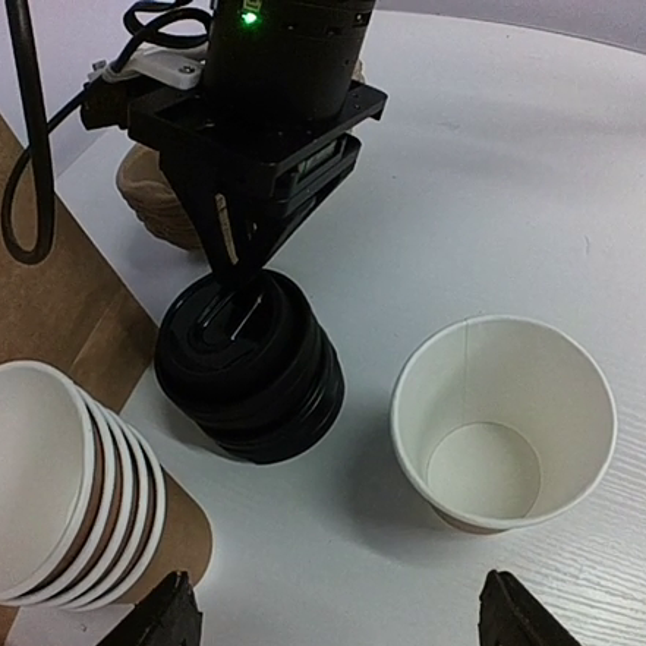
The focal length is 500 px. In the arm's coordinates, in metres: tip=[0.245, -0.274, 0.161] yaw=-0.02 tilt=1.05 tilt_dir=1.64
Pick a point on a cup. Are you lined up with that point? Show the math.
Cup: pixel (506, 418)
Spot straight below the gripper: (391, 625)
Gap right in the image ≈ 0.067 m
Gap up in the image ≈ 0.104 m
Image right, in the arm's axes = (cos(yaw), sin(yaw)) = (cos(-0.02), sin(-0.02)) = (1.000, -0.020)
Image up, in the arm's axes = (-sin(yaw), cos(yaw)) = (0.020, 1.000)
Move = gap right * image right + gap up * image up = 0.067 * (1.000, -0.020) + 0.104 * (0.020, 1.000) = (0.069, 0.103) m
Target = tip + move = (0.245, -0.274) + (0.069, 0.103) = (0.314, -0.171) m
Length of the move = sqrt(0.069^2 + 0.103^2) = 0.124 m
Lined up (within 0.02 m)? 0.124 >= 0.02, so no
